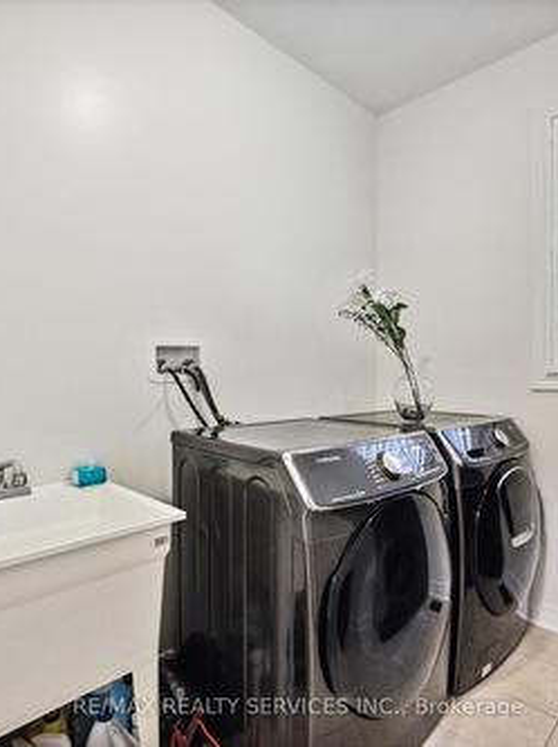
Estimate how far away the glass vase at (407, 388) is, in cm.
194.2
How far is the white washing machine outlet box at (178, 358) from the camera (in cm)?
166.6
